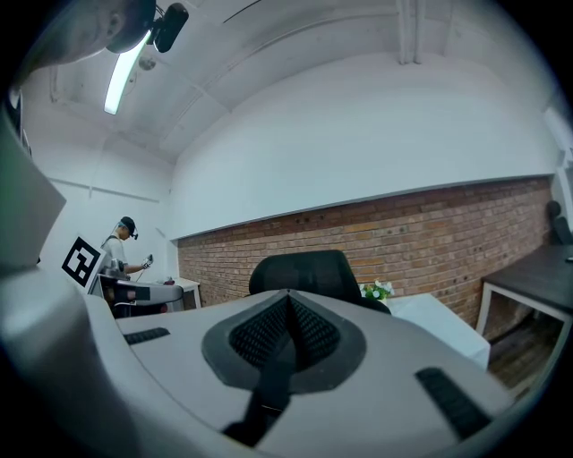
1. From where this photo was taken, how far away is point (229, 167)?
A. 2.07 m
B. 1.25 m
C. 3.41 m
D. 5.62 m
B.
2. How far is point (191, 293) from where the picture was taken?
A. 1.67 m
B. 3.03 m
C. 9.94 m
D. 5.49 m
A.
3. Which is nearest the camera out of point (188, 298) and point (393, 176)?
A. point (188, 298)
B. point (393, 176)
B.
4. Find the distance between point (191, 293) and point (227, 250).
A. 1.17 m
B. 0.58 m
A.
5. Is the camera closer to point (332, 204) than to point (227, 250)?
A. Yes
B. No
A.
